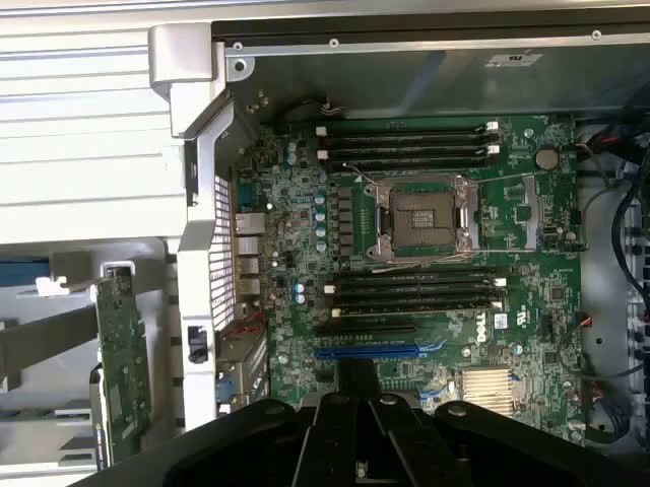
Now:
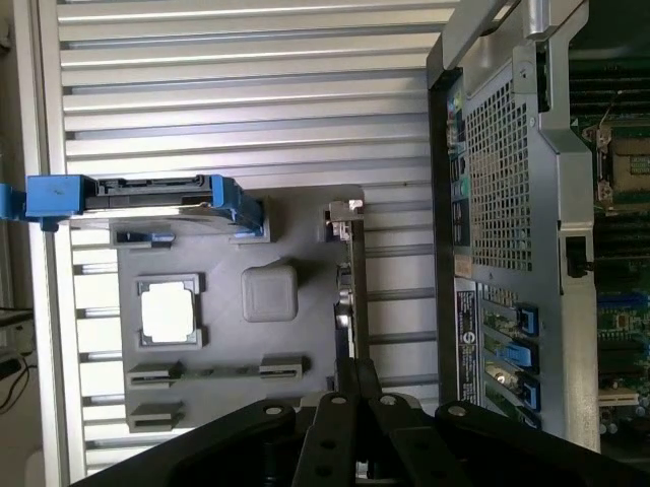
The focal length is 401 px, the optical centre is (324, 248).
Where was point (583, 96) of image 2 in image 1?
[367, 154]
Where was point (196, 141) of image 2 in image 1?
[12, 195]
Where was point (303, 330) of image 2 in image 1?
hidden
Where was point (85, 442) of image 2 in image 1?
out of view
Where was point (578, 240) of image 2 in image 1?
[199, 329]
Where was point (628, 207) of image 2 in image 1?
[410, 260]
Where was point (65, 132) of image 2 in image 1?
out of view
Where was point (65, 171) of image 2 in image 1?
out of view
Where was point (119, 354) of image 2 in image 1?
out of view
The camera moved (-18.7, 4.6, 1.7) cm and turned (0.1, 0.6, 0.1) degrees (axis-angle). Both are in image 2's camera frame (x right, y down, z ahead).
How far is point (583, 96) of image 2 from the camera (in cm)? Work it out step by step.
Match in image 1: (367, 154)
Lens distortion: small
With the camera's turn undone = (367, 154) rotated by (-0.1, -0.6, -0.1) degrees = (363, 155)
Shift in x = 363 − 583 = -220 px
Pixels from centre = 363 − 324 = 39 px
Depth = (focal length × move right − pixels from centre × move ahead) ÷ shift = (401 × (-18.7) − 39 × 1.7) ÷ (-220) = (-7498.7 − 66.3) ÷ (-220) = -7565 ÷ (-220) = 34.4 cm
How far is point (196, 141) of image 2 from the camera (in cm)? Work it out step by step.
Match in image 1: (12, 195)
Lens distortion: small
With the camera's turn undone = (12, 195) rotated by (-0.1, -0.6, -0.1) degrees = (5, 196)
Shift in x = 5 − 196 = -191 px
Pixels from centre = 5 − 324 = -319 px
Depth = (focal length × move right − pixels from centre × move ahead) ÷ shift = (401 × (-18.7) − (-319) × 1.7) ÷ (-191) = (-7498.7 − (-542.3)) ÷ (-191) = -6956.4 ÷ (-191) = 36.4 cm
